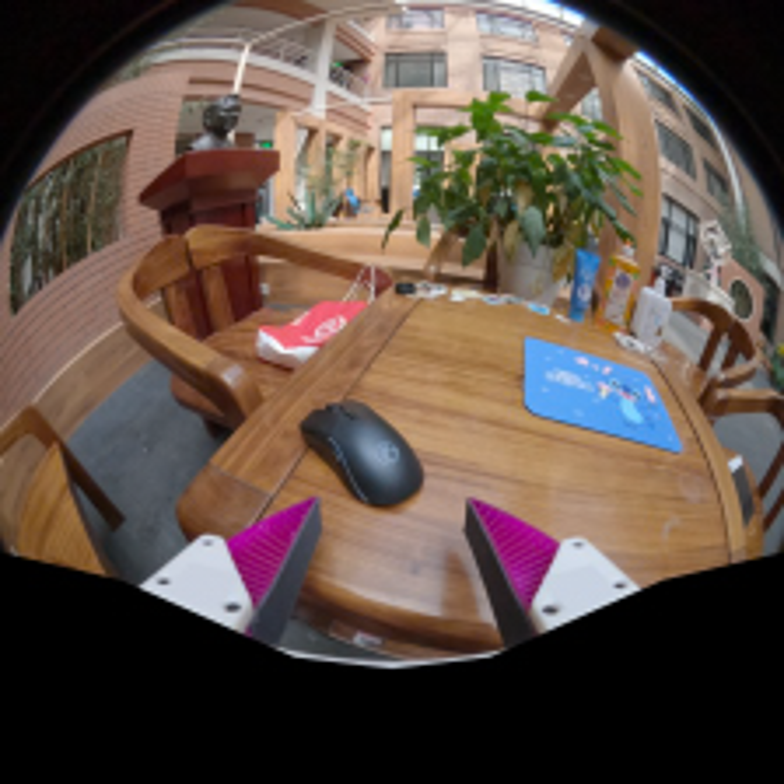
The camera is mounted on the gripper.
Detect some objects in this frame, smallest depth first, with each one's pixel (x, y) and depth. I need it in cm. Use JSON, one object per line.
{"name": "black computer mouse", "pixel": [365, 449], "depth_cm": 23.6}
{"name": "blue mouse pad", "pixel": [561, 383], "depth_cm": 36.8}
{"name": "orange bottle", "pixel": [621, 274], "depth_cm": 47.6}
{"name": "blue tube", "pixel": [586, 264], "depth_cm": 51.0}
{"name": "red and white bag", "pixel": [292, 344], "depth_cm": 65.8}
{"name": "wooden chair", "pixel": [208, 344], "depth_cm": 81.4}
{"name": "red wooden pedestal", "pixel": [197, 187], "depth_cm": 89.5}

